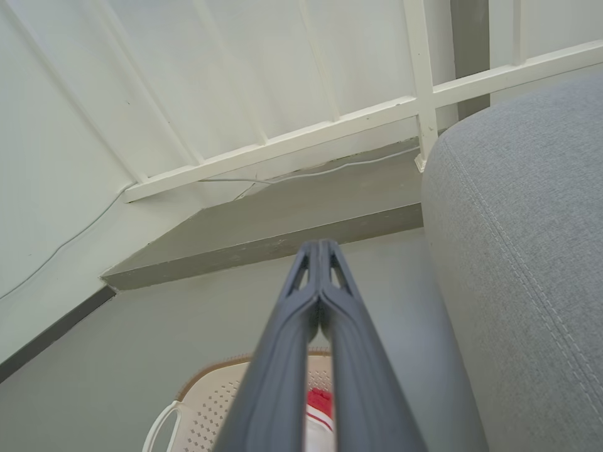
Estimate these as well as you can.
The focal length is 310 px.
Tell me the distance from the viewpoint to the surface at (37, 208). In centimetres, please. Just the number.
78.6
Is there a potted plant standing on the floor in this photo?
No, there isn't.
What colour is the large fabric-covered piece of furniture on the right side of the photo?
Grey
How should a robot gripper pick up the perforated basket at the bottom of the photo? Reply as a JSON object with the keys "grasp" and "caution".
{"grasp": "close the fingers on the rim or the handle", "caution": "lift slowly and keep it level so the contents don't spill"}
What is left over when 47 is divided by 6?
5
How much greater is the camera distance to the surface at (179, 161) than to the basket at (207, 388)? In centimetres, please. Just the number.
51.3
